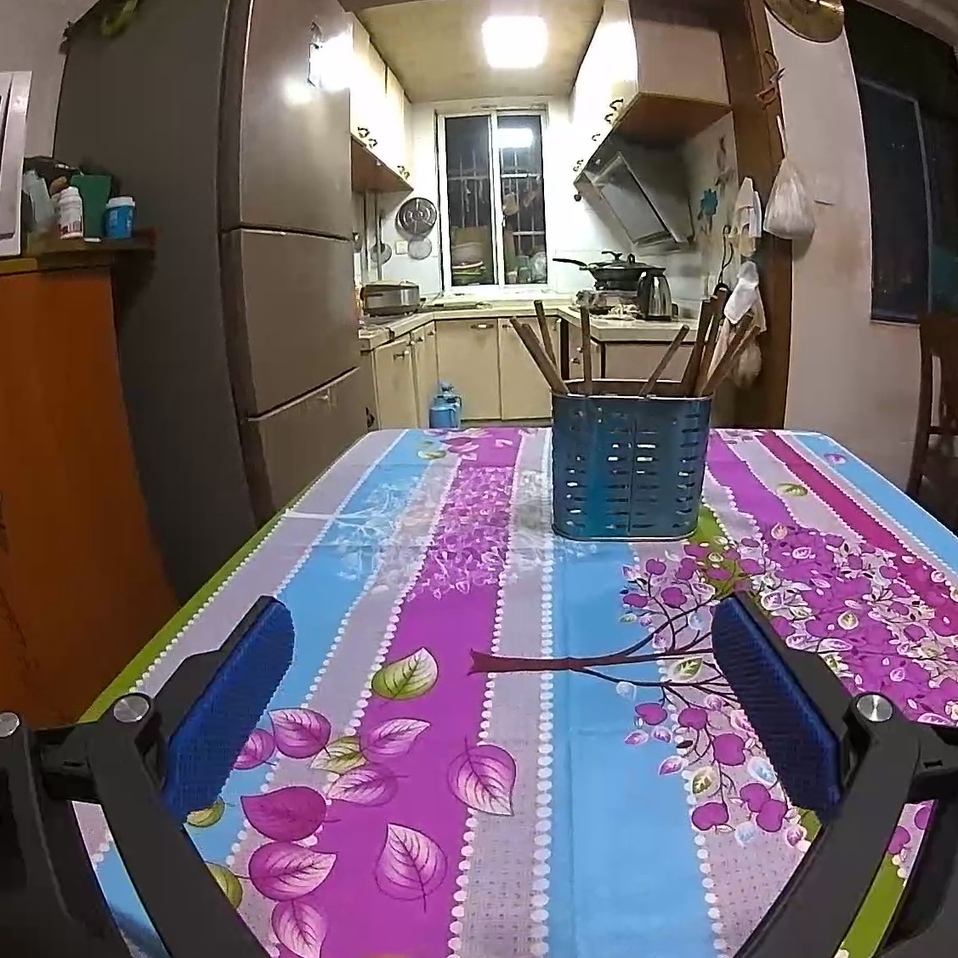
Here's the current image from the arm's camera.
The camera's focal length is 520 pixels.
> Do you know how wide the utensil holder is? Answer in mm.
147 millimetres
> How do the utensil holder and the fridge compare, which is closer to the camera?
the utensil holder
